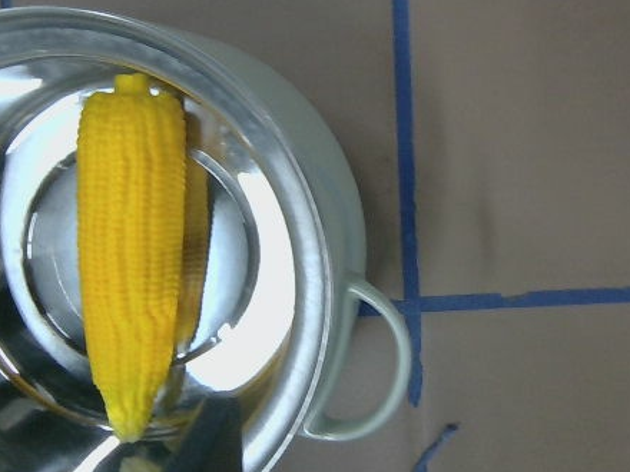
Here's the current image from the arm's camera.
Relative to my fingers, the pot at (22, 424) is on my left.
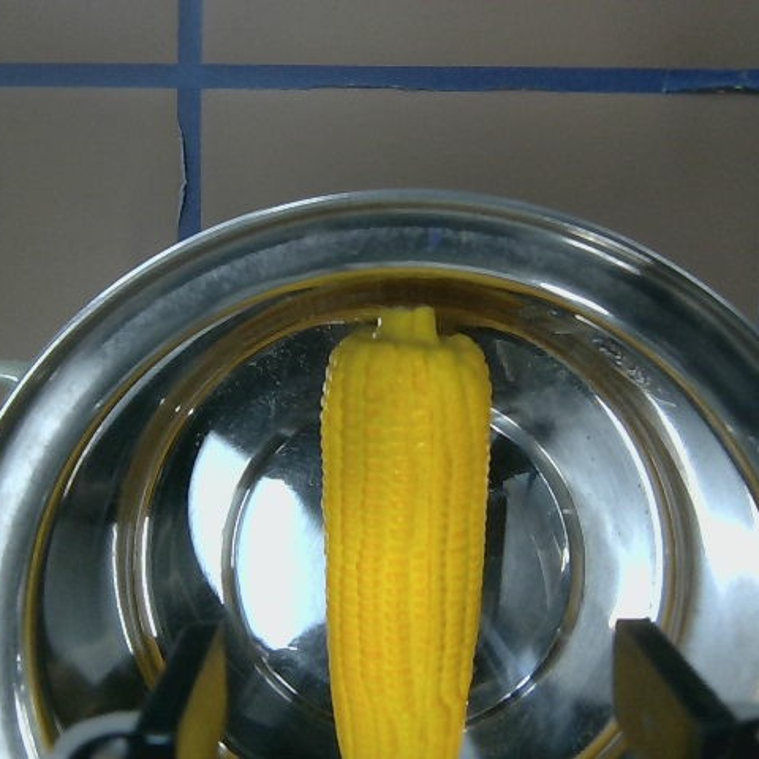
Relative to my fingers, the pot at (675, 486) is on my right.
